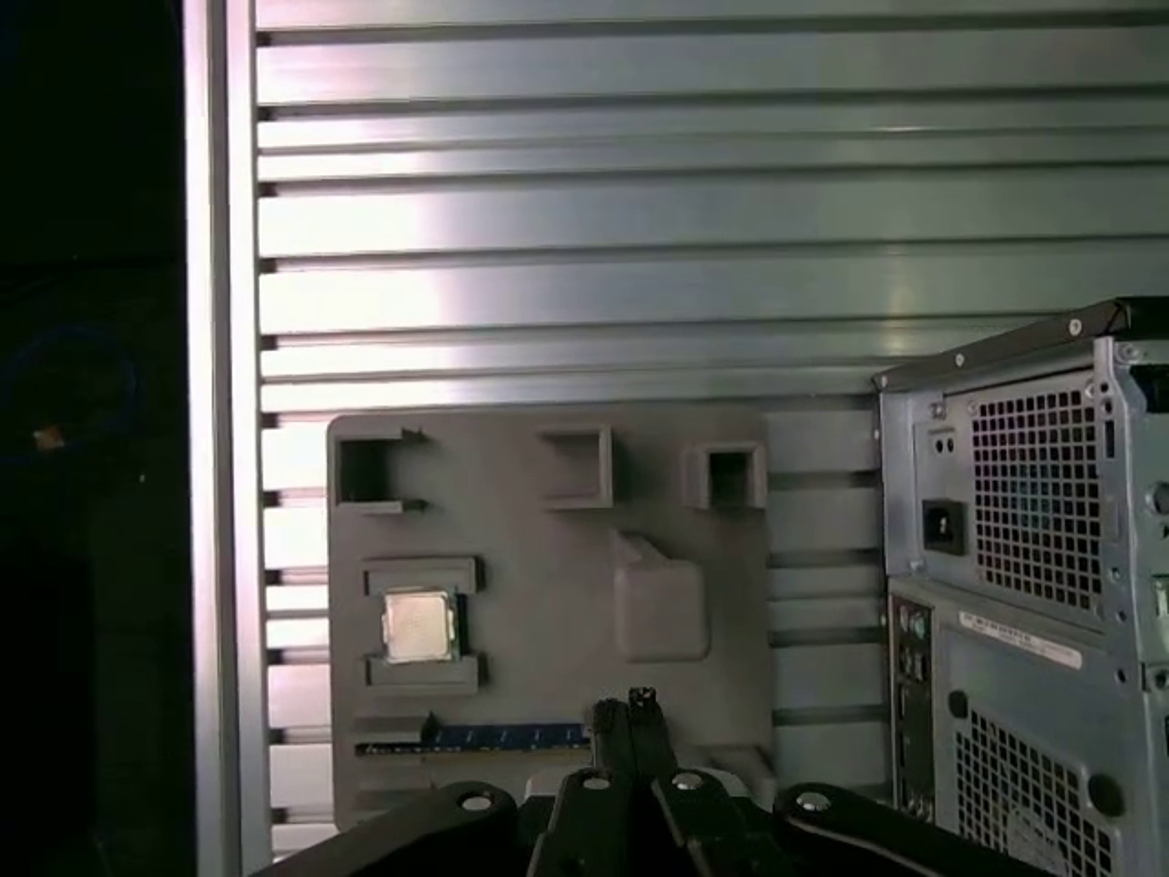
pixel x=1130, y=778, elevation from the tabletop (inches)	6.5
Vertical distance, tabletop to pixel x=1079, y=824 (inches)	5.6
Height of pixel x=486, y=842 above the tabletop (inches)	10.3
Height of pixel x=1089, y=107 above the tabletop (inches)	0.0
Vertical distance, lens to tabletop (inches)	14.4
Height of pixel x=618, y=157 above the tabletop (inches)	0.0
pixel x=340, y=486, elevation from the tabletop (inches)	1.7
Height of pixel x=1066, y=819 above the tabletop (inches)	5.3
